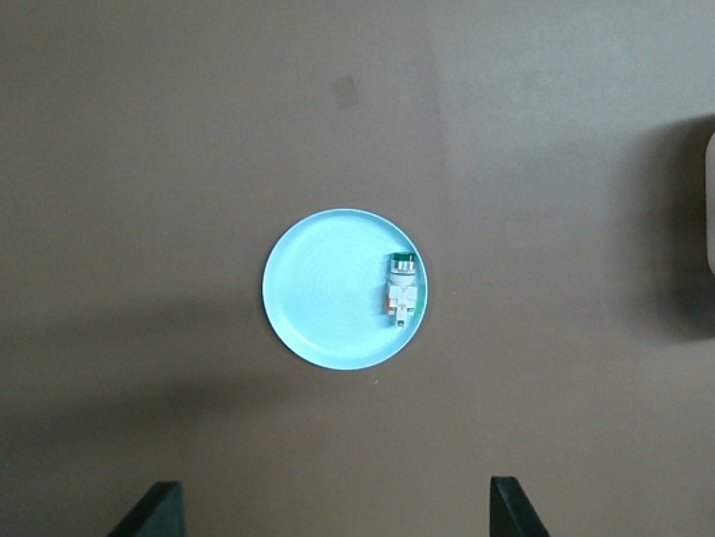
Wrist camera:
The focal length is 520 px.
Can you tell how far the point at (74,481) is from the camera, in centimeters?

64.6 cm

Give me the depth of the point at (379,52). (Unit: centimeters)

55.6 cm

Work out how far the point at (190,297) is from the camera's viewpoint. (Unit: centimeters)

60.4 cm

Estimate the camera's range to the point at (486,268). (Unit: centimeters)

59.3 cm

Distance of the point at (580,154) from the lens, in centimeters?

56.9 cm

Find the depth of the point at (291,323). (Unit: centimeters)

60.5 cm

